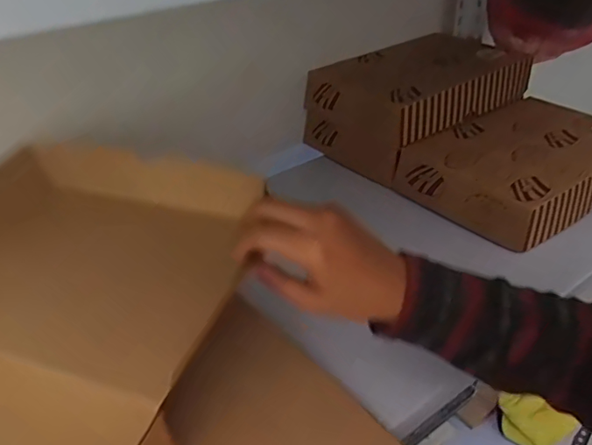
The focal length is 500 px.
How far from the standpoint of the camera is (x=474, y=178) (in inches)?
22.41

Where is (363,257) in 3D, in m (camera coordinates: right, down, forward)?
(0.045, 0.023, 0.332)

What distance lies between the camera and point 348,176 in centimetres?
70.2

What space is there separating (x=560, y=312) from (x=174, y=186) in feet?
1.124

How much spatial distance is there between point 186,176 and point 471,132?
391mm

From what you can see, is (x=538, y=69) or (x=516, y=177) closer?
(x=516, y=177)

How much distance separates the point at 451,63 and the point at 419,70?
1.88 inches

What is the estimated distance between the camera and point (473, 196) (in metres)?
0.565

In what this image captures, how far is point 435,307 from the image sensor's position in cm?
35.0

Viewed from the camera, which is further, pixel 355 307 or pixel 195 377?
pixel 195 377

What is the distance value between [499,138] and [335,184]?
0.219m

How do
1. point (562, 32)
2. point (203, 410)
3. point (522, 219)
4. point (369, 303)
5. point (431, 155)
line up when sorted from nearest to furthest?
1. point (369, 303)
2. point (203, 410)
3. point (522, 219)
4. point (431, 155)
5. point (562, 32)

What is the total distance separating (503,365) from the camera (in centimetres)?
37.0

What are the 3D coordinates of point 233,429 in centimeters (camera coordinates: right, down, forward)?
(-4.9, 16.2, 39.3)

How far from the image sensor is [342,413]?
0.390m

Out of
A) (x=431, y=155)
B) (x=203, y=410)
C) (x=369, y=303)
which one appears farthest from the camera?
(x=431, y=155)

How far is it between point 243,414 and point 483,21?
2.187ft

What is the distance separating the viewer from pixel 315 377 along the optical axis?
1.328 feet

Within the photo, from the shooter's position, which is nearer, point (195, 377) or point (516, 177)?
point (195, 377)

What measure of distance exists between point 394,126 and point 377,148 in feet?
0.134

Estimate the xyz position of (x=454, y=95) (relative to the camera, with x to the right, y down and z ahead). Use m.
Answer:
(0.205, -0.164, 0.648)

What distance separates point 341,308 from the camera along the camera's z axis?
0.348 metres

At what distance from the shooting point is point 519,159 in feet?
1.952
